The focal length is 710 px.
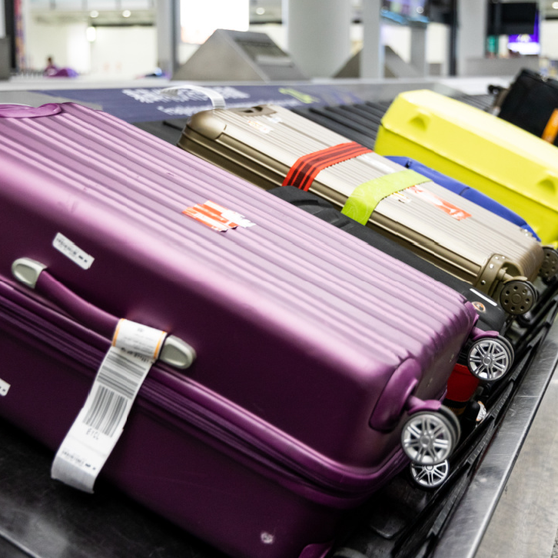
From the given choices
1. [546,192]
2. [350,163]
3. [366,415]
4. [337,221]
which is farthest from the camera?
[546,192]

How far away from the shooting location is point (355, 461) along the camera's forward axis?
823 mm

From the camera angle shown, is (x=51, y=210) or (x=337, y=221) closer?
(x=51, y=210)

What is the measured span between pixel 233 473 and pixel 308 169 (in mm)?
850

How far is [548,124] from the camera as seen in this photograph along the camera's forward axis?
326 cm

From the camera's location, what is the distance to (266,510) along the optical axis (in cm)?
85

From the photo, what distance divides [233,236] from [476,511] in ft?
1.64

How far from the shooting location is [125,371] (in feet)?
2.92

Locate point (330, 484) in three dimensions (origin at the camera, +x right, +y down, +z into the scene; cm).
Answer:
(6, 24, 82)

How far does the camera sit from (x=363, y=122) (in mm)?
3729

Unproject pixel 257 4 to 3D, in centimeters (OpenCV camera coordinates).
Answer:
(-70, -907, 2341)

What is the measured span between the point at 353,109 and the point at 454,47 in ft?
28.3

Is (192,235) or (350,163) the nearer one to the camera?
(192,235)

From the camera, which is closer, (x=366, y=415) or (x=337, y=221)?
(x=366, y=415)

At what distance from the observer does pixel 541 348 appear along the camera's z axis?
1635 mm

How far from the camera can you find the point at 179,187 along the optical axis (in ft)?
3.67

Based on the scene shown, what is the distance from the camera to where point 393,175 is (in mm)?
1712

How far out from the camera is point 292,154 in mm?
1587

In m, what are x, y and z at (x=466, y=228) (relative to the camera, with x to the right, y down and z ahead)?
(0.43, -0.12, 1.64)

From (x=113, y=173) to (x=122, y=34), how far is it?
27736 mm

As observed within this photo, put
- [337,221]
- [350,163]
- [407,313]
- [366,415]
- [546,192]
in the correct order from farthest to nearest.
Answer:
[546,192] → [350,163] → [337,221] → [407,313] → [366,415]

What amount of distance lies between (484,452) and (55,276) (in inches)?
27.6

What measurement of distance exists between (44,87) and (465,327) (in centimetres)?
288
